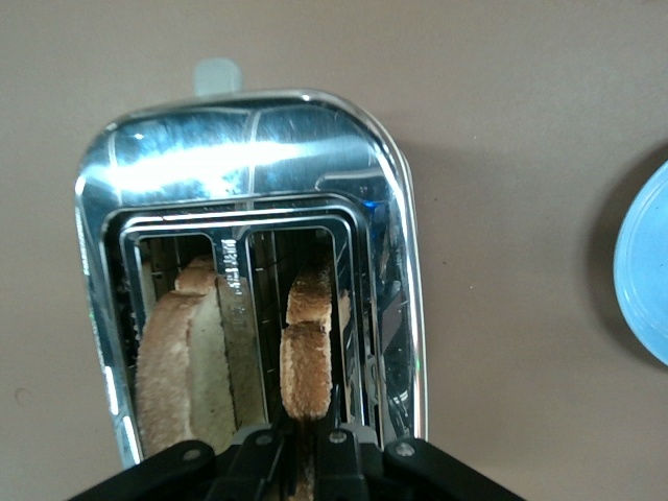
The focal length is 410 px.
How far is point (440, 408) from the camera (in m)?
0.362
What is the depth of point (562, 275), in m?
0.322
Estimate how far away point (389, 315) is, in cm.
16.6
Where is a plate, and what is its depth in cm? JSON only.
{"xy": [641, 251], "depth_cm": 29.8}
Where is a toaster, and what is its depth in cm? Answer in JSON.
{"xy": [246, 180], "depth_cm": 16.0}
